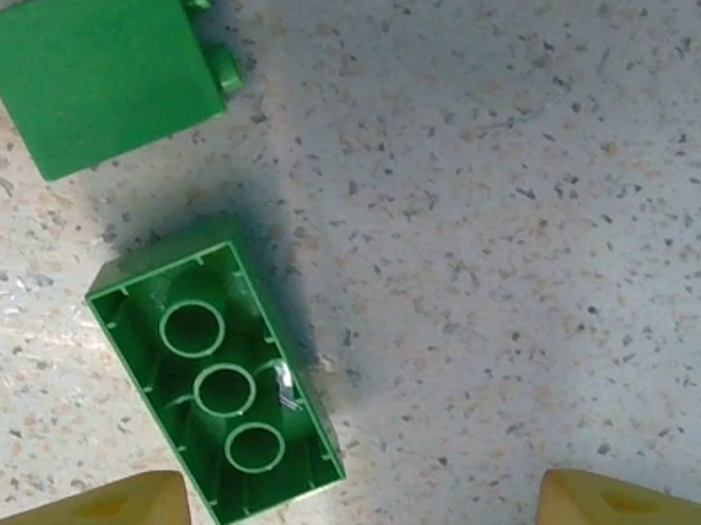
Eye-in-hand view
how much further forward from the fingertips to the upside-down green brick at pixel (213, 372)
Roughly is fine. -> 2 inches along the approach axis.
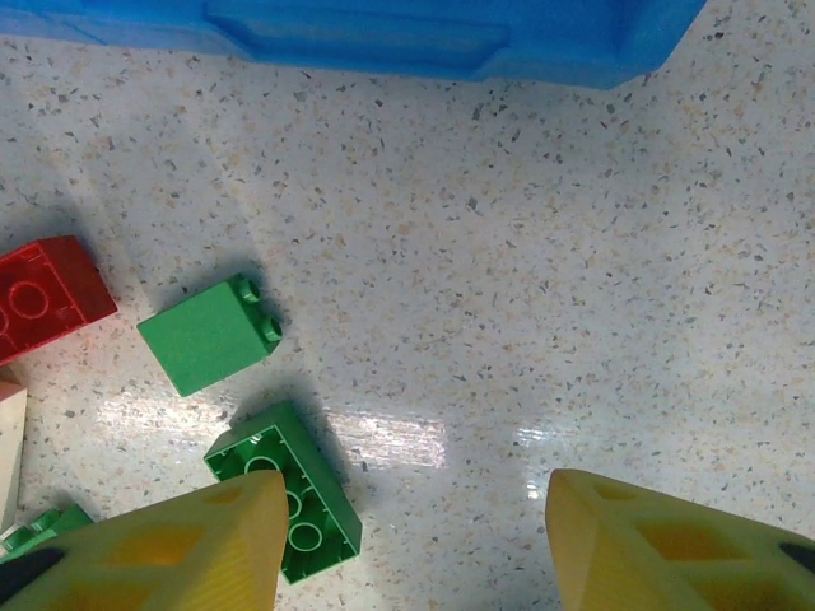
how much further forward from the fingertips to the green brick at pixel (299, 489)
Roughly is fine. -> 3 inches along the approach axis.
